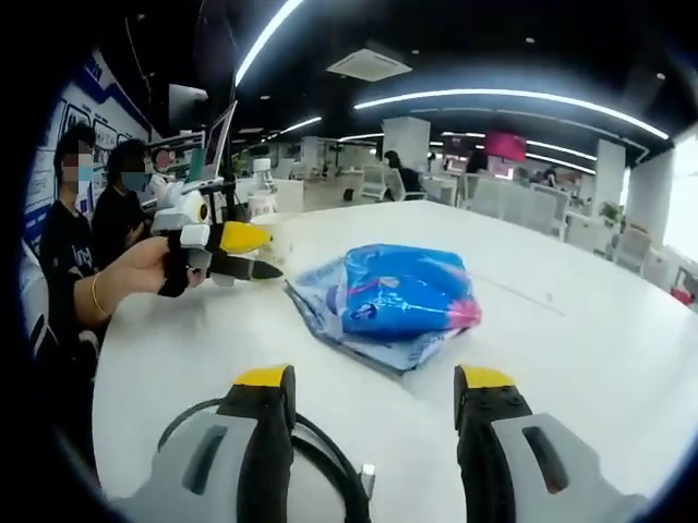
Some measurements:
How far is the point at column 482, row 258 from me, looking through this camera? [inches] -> It's 17.7 inches away.
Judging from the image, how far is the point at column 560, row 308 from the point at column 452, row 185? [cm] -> Close to 311.0 centimeters.
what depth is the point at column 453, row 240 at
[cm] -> Roughly 54.6 centimeters.
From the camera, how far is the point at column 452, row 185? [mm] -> It's about 3006 millimeters away.
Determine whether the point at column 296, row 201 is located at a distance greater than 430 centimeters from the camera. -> no
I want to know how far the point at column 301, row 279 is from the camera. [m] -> 0.306 meters.
